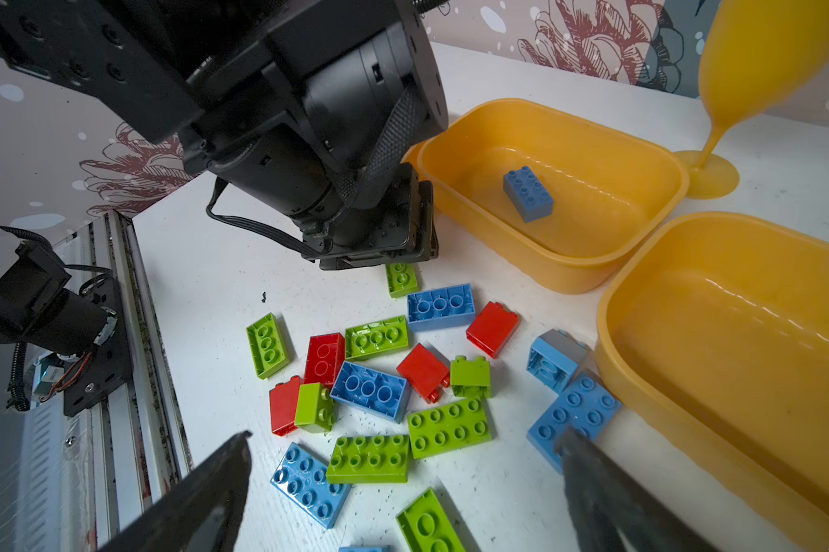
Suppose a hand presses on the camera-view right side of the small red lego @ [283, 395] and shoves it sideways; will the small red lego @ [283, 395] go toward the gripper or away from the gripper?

away from the gripper

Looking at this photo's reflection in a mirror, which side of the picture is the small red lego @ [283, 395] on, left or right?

right

